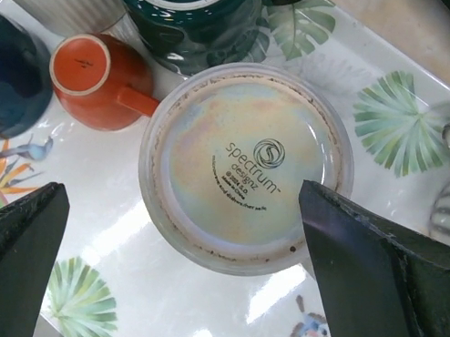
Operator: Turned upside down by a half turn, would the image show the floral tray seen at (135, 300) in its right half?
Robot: Yes.
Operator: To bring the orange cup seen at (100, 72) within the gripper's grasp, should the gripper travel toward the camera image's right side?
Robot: No.
